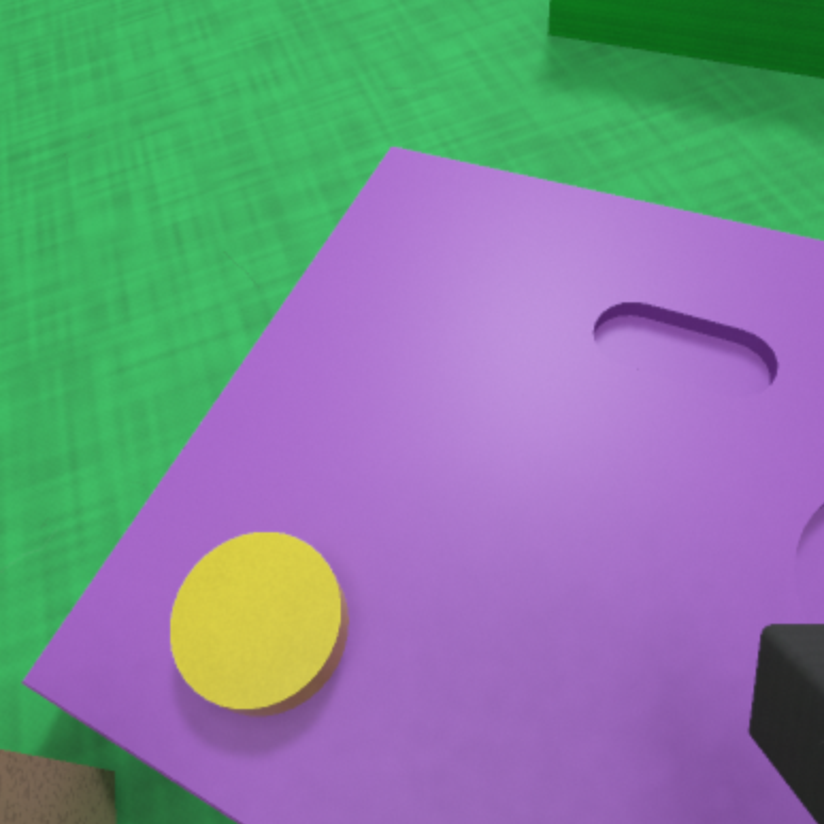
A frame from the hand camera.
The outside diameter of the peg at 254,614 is 1.3 in.
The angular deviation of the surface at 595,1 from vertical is 0 degrees.
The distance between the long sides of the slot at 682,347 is 0.7 in.
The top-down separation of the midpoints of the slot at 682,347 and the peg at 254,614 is 4.1 in.
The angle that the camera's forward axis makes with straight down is 31 degrees.
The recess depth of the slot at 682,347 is 0.2 in.
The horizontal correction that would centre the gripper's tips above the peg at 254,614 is 1.0 in.
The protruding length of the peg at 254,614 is 0.3 in.
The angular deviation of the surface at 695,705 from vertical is 90 degrees.
